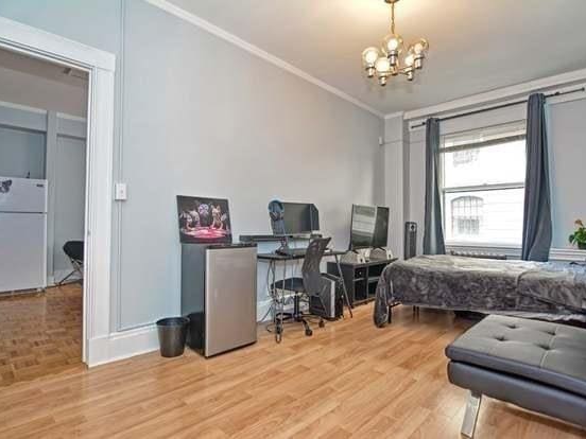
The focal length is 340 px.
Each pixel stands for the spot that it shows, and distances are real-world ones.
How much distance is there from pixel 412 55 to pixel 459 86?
2.39 metres

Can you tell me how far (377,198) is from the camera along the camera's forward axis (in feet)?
18.5

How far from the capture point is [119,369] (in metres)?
2.40

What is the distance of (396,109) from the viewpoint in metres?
5.54

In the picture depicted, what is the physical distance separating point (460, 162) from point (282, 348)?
4.18 meters

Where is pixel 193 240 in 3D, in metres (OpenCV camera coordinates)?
(-0.87, 0.18, 2.97)

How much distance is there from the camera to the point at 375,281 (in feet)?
14.9

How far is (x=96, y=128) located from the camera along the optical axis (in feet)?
8.27

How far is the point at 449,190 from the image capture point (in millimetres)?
5407

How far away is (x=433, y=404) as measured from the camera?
6.39ft

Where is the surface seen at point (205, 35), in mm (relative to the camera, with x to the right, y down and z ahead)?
(-823, -1729, 3180)

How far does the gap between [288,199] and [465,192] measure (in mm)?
3025

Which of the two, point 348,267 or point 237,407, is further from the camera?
point 348,267

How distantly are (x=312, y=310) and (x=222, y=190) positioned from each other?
1.73 m

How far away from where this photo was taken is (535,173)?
4.38 meters

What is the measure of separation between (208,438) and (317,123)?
3.74 metres

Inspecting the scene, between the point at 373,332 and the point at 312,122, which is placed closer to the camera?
the point at 373,332

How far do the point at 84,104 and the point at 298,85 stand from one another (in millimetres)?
3458

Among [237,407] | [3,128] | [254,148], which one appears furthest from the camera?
[3,128]

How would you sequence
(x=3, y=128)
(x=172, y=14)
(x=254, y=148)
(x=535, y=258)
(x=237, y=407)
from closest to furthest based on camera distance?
(x=237, y=407), (x=172, y=14), (x=254, y=148), (x=535, y=258), (x=3, y=128)

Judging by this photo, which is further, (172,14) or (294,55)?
(294,55)

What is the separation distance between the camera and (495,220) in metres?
4.97

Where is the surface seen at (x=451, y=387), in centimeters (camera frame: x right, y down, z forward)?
(100, 106, 214)
